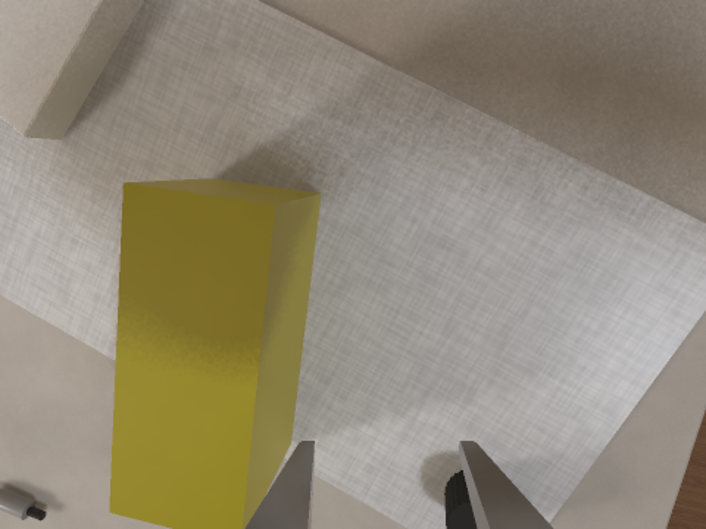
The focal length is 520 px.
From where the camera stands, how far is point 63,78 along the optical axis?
24.1 centimetres

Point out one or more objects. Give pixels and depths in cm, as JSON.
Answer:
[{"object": "block", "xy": [208, 347], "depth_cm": 19.3}, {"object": "plug", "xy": [15, 504], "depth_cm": 31.0}]

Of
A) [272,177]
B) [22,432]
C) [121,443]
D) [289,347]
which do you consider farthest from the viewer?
[22,432]

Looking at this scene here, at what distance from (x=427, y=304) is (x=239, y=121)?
0.131 m

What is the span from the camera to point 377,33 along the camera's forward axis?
0.794 ft

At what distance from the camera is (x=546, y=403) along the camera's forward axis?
0.856 feet

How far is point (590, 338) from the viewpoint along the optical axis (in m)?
0.252

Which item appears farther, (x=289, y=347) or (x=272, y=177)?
(x=272, y=177)

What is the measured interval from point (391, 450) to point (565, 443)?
8.6 centimetres

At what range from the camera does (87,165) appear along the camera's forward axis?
0.273 m

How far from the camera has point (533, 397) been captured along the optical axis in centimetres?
26.1

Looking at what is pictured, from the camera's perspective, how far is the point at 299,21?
0.244m

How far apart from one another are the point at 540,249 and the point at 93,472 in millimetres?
286

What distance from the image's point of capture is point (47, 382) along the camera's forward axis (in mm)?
303

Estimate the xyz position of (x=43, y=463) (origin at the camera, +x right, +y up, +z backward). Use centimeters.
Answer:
(-19.1, -12.3, -31.4)

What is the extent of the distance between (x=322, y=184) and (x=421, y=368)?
105 millimetres

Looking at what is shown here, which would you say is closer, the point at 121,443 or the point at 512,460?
the point at 121,443

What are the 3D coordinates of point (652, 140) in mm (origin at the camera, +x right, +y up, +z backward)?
(131, 55, -234)
